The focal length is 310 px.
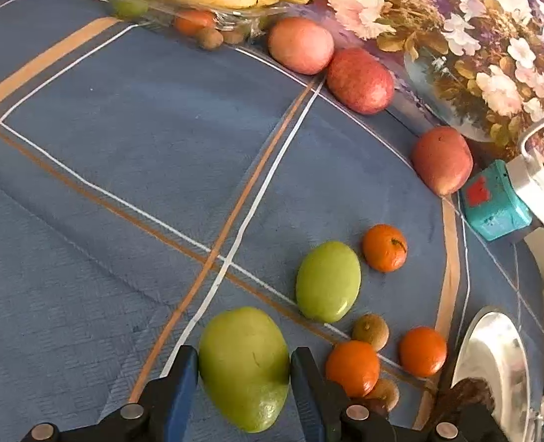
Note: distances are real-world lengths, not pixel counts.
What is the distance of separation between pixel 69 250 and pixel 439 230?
13.04 inches

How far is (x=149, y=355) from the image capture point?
5.41 inches

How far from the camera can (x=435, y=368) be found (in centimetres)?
18.7

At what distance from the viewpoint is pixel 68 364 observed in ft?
0.38

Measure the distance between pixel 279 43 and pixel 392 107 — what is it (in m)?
0.17

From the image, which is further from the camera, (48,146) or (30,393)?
(48,146)

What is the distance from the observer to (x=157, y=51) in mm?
245

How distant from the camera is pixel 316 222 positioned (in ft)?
0.74

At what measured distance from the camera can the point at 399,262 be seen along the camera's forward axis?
0.22m

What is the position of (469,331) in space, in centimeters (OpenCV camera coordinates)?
(17.7, 8.7, 21.5)

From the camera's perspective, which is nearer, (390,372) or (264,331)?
(264,331)

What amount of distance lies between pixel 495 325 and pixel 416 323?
13.7 cm

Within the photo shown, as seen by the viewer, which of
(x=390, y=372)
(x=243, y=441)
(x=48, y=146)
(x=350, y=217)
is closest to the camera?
(x=243, y=441)

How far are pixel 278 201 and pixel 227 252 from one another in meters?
0.06

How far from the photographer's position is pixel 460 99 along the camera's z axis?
33.0cm

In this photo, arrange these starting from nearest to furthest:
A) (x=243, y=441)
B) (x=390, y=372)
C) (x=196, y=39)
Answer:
1. (x=243, y=441)
2. (x=390, y=372)
3. (x=196, y=39)

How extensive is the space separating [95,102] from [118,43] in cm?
9.3

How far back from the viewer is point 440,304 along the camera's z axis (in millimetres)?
251

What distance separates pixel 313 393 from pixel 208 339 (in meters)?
0.05

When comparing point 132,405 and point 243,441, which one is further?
point 243,441

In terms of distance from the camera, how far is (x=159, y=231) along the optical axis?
0.562 ft

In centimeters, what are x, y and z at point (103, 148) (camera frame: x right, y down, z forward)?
(-11.0, -5.3, 17.9)

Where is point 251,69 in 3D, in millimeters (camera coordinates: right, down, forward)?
(-17, -154, 283)
